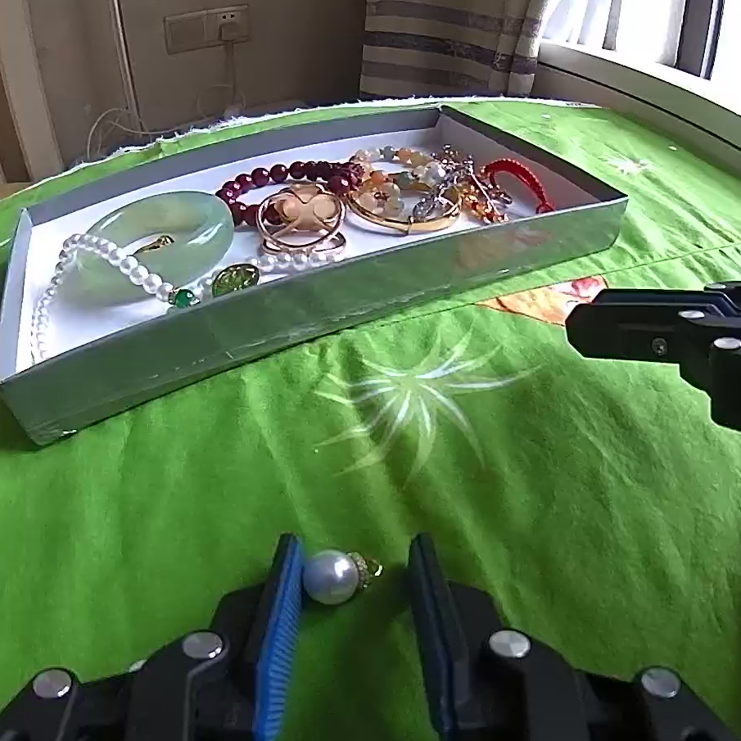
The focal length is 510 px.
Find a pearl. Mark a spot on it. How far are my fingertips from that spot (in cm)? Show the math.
Where the fingertips would meet: at (355, 559), depth ≈ 13.1 cm
Pearl: at (328, 574), depth ≈ 11.8 cm
Forward = object depth - fingertip depth = 11.8 - 13.1 = -1.3 cm
Right of the fingertips ≈ -0.6 cm
Down from the fingertips ≈ 0.1 cm
Total distance = √(forward² + right² + down²) = √((-1.3)² + (-0.6)² + 0.1²) = 1.4 cm
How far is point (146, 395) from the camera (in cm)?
16.3
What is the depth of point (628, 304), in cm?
13.5
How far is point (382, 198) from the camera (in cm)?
25.0
